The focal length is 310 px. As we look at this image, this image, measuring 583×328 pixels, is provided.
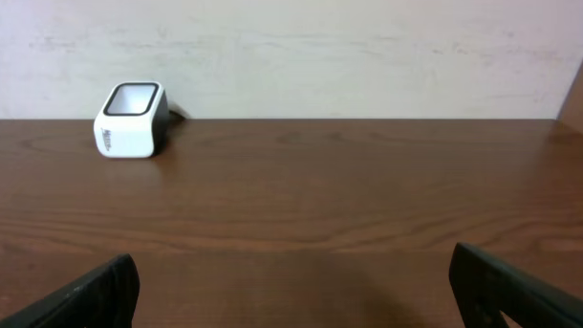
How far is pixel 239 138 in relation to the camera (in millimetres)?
532

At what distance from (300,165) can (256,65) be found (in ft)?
0.709

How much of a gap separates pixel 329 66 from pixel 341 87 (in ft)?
0.150

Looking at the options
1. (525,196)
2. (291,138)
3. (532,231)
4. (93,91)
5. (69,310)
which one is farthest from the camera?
(93,91)

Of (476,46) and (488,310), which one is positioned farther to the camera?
(476,46)

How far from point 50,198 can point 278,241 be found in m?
0.301

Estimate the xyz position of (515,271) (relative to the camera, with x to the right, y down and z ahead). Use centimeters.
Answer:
(5.4, 2.6, 7.5)

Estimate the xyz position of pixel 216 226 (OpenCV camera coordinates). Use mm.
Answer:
(-84, 70, 346)

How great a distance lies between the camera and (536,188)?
41.1 cm

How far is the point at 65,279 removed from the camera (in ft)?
0.923

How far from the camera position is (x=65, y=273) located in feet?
0.944

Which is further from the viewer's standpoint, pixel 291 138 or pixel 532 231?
pixel 291 138

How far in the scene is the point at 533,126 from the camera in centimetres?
58.2

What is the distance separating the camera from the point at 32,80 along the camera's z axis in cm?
56.5

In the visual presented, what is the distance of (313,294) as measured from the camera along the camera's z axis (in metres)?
0.273

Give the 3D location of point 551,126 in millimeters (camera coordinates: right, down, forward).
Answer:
(486, -70, 582)

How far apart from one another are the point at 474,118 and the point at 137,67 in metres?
0.642

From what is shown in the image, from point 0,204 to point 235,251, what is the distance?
312mm

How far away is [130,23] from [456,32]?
551mm

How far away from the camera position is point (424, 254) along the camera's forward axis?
0.312 metres

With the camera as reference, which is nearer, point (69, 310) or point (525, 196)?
point (69, 310)

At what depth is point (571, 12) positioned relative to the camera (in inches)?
20.15

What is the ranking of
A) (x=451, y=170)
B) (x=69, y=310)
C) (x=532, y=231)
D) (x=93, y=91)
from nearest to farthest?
(x=69, y=310), (x=532, y=231), (x=451, y=170), (x=93, y=91)
